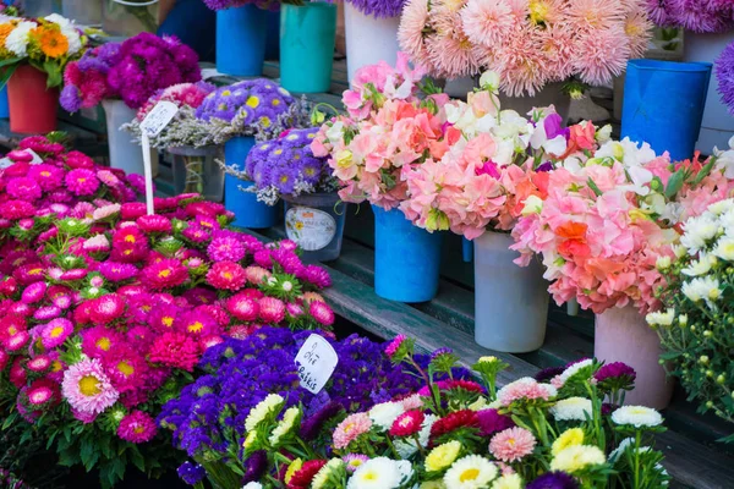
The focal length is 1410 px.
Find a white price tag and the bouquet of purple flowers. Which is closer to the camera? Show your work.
White price tag: pixel (316, 363), depth ≈ 200.3 cm
Bouquet of purple flowers: pixel (129, 71), depth ≈ 323.0 cm
Compare the depths: 200.3 < 323.0
Closer: white price tag
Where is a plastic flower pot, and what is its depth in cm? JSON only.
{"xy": [508, 297], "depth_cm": 219.7}
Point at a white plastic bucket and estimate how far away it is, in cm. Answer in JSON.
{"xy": [124, 139], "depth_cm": 340.7}
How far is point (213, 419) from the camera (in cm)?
198.7
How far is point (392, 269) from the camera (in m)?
2.462
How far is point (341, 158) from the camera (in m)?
2.292
